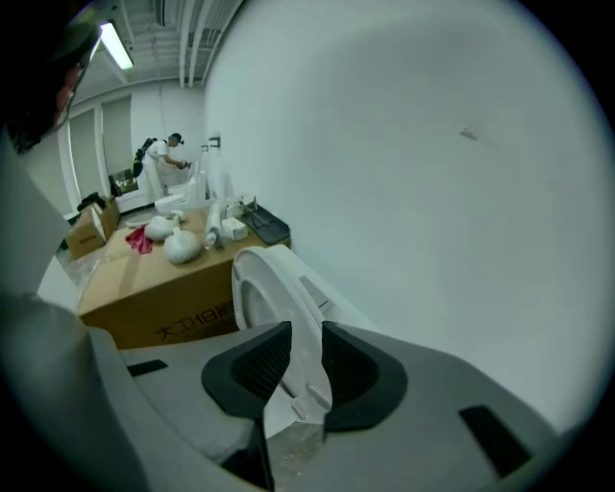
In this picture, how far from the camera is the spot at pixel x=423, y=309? Roughly 24.5 centimeters.
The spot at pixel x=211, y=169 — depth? Roughly 141.1 centimeters.
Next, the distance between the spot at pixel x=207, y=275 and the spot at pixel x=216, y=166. Roughly 140.4 centimeters.
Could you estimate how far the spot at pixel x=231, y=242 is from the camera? Roughly 50.0 centimeters.
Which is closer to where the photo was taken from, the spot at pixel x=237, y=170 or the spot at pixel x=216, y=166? The spot at pixel x=237, y=170.
